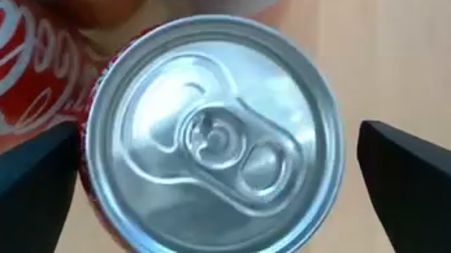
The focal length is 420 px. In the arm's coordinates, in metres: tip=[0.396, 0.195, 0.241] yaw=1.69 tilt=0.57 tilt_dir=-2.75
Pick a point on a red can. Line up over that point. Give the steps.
Red can: pixel (209, 145)
Spot straight below the gripper: (214, 138)
Error right in the image ≈ 0.000 m
Error up in the image ≈ -0.002 m
Image right, in the arm's axes = (cos(yaw), sin(yaw)) = (cos(1.69), sin(1.69)) = (-0.119, 0.993)
Image up, in the arm's axes = (-sin(yaw), cos(yaw)) = (-0.993, -0.119)
Move = error right × image right + error up × image up = 0.000 × (-0.119, 0.993) + (-0.002) × (-0.993, -0.119) = (0.002, 0.000) m
Goal = tip + move = (0.396, 0.195) + (0.002, 0.000) = (0.398, 0.195) m
Distance to move = √(0.002² + 0.000²) = 0.002 m
Already lined up (within 0.02 m)? 0.002 < 0.02, so yes
